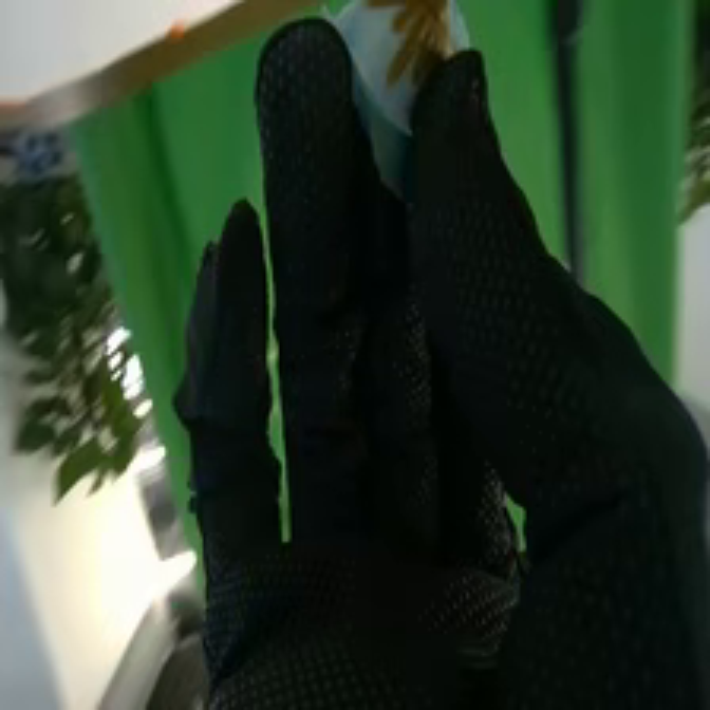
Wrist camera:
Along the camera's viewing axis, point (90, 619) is 274 cm out.
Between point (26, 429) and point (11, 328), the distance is 39 cm.
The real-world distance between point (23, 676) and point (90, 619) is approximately 39 cm.
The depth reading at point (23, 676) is 239 cm.
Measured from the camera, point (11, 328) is 235 cm away.
